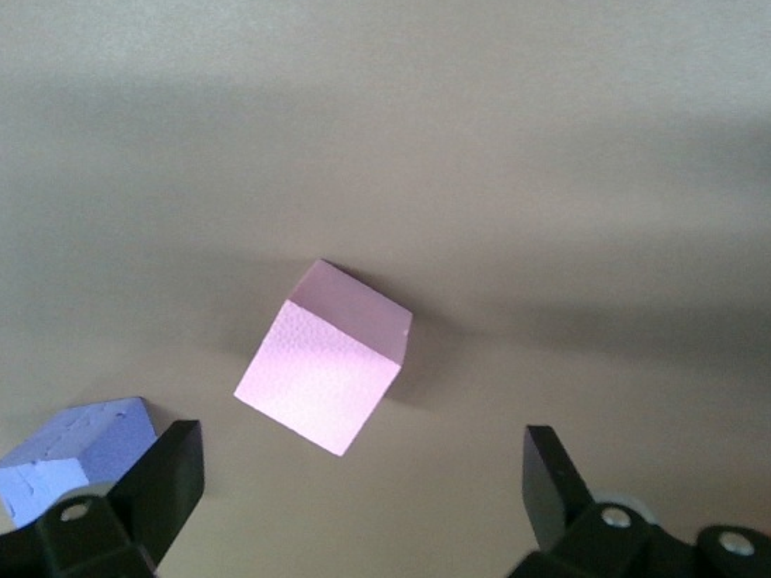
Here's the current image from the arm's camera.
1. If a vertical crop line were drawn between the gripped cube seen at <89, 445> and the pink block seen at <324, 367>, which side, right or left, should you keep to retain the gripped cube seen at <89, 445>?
left
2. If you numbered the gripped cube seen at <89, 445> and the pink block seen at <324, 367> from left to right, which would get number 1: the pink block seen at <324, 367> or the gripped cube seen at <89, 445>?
the gripped cube
